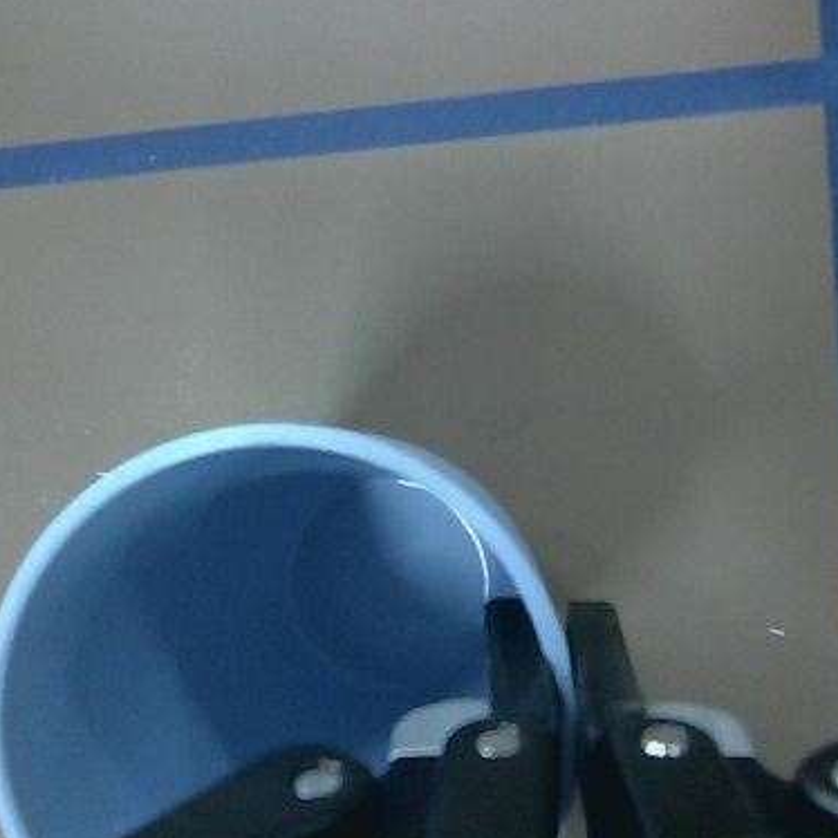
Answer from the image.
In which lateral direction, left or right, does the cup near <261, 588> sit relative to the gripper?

For alignment with the cup near <261, 588>, the direction of travel is left.

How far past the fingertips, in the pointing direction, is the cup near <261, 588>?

The remaining forward travel before the fingers are even with the cup near <261, 588> is 6.4 cm.

